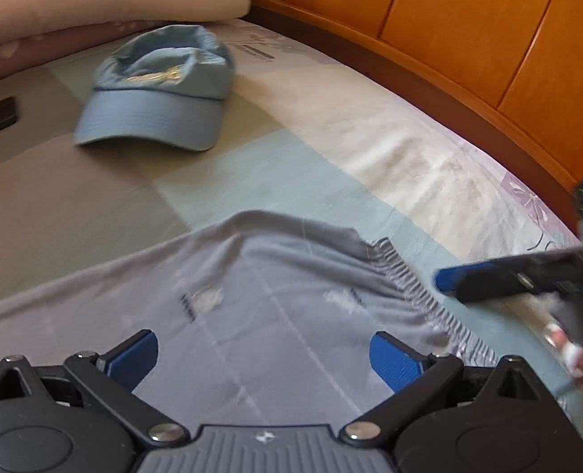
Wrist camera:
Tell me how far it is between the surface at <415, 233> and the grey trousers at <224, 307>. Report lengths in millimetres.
Around 191 mm, point to point.
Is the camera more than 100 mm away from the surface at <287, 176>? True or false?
True.
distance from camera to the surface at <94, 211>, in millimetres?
224 mm.
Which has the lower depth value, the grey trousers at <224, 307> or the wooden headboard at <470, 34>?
The grey trousers is closer.
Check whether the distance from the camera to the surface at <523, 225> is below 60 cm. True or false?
True.
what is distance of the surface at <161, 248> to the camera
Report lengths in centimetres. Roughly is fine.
Depth: 22 cm.
